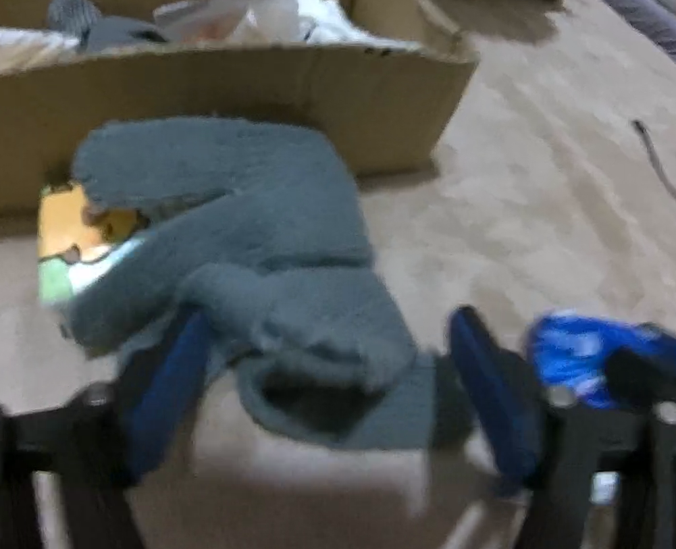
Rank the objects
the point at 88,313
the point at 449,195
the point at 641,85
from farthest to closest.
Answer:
the point at 641,85, the point at 449,195, the point at 88,313

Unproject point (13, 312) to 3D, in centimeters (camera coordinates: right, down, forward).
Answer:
(-11.0, 1.8, 11.0)

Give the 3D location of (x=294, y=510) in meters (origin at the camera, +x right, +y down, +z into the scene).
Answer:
(-0.012, 0.072, 0.110)

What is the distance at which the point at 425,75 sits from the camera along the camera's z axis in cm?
13.6

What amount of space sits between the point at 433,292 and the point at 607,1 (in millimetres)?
1093

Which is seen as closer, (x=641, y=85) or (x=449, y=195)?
(x=449, y=195)

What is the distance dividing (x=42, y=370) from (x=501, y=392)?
13.1 cm

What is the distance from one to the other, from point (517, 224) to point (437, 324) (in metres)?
0.076

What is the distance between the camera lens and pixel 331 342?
100 mm

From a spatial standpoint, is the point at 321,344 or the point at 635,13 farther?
the point at 635,13

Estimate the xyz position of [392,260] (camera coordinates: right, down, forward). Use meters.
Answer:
(0.021, -0.005, 0.163)

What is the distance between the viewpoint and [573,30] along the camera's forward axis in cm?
44.2

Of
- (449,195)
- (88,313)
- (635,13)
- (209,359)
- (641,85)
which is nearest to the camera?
(88,313)

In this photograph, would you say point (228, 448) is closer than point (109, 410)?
No

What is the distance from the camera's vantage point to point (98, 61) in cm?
8.6

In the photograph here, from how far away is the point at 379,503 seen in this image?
11.7cm

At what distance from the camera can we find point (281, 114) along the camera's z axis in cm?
12.9

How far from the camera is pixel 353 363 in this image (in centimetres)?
10.4

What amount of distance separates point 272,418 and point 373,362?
0.035 m

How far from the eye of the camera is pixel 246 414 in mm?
121

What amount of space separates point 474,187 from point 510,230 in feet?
0.096

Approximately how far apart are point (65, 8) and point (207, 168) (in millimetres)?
143

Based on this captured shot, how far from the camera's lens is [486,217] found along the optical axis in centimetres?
18.7
